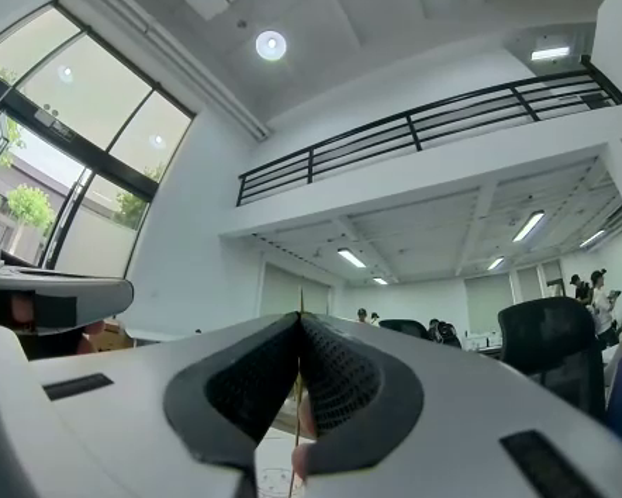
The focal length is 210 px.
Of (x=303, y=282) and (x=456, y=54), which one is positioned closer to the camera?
(x=456, y=54)

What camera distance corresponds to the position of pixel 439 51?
85.67 inches

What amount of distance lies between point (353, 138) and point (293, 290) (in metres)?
3.570

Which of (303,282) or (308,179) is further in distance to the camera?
(303,282)

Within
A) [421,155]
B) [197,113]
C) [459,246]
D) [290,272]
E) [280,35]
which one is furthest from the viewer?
[290,272]

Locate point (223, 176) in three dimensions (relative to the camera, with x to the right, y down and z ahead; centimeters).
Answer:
(-157.2, -126.0, 343.2)

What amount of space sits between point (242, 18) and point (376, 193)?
13.131ft

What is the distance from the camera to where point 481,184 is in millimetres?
1912

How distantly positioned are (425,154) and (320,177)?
143.0 centimetres

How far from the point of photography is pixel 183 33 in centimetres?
228.1

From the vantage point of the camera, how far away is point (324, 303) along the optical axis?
6234 millimetres

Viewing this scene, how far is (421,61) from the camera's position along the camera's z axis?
2391 mm

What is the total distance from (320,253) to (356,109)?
288.3cm

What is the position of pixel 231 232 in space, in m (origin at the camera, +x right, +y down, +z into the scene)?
(-1.248, -0.234, 3.197)

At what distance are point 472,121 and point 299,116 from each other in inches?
117.94

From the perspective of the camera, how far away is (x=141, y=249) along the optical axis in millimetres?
2254

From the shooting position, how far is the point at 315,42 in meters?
2.896

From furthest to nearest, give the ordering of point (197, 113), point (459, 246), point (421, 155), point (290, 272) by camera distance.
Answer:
point (290, 272) > point (459, 246) > point (197, 113) > point (421, 155)

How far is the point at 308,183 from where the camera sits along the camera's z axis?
2.841 metres

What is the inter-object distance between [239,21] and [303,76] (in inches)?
66.99

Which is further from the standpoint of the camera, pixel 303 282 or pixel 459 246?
pixel 303 282

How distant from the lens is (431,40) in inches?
87.61

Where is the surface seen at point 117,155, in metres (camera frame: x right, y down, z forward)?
(-2.685, -1.188, 2.091)
